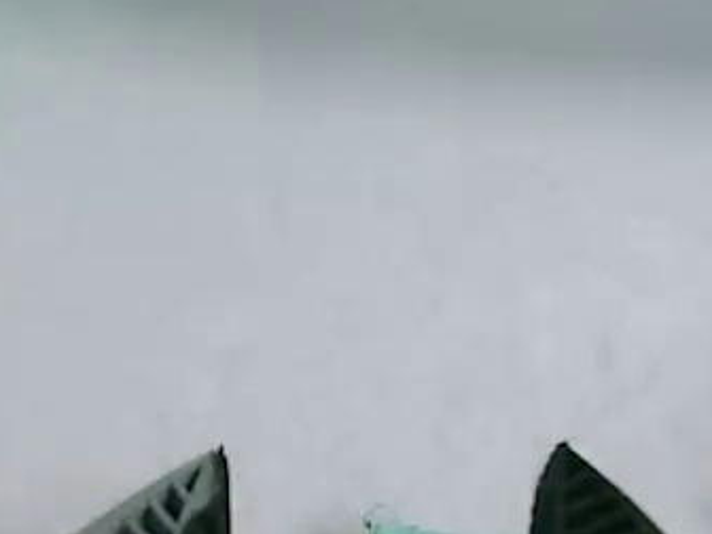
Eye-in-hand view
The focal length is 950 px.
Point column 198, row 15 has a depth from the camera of 0.406 metres.
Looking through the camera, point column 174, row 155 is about 0.347 metres away.
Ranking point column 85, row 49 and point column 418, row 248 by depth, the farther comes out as point column 85, row 49.
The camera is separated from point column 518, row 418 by 0.279 metres.
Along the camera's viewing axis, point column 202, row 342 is 0.291 metres out.
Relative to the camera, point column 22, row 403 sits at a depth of 0.273 metres.
